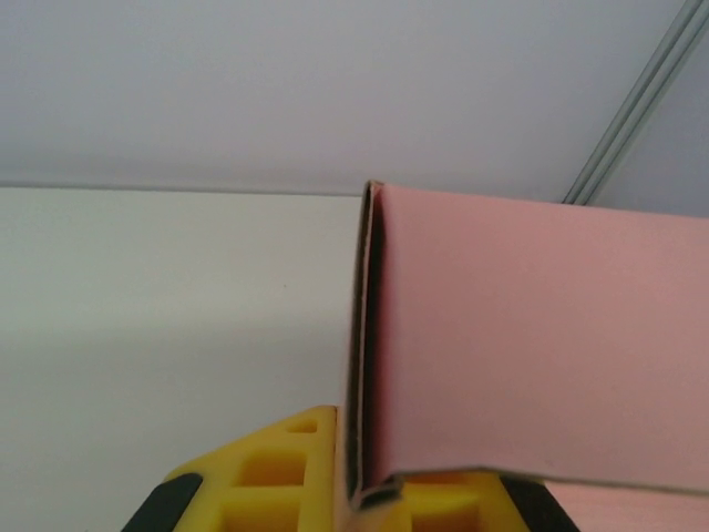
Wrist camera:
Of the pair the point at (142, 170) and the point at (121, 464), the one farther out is the point at (142, 170).
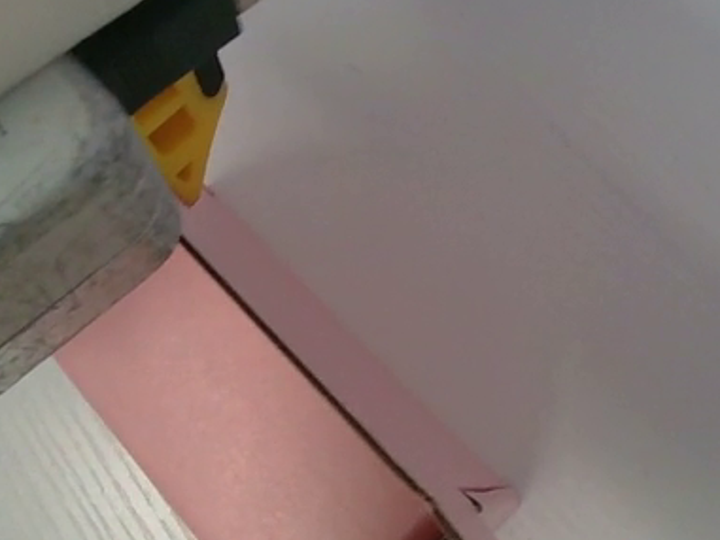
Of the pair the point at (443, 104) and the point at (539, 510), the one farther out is the point at (443, 104).
